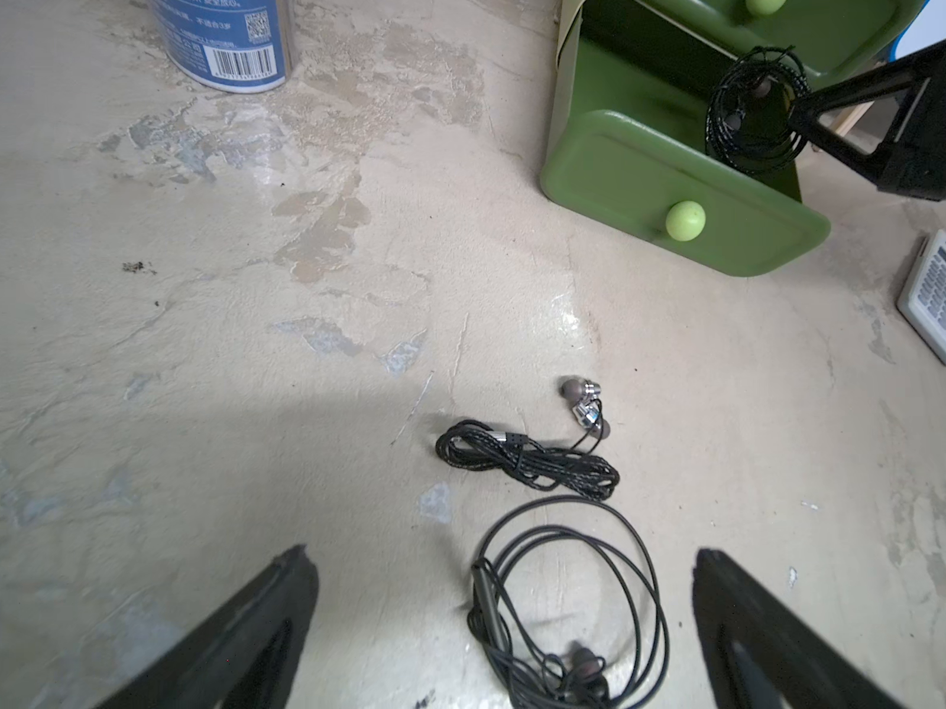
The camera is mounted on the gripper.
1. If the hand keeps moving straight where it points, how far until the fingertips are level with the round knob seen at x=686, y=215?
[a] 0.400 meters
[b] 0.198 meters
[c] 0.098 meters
[b]
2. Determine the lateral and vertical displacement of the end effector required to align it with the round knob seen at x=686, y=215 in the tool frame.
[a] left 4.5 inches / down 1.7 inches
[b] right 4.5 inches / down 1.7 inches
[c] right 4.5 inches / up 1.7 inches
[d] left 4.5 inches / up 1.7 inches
[c]
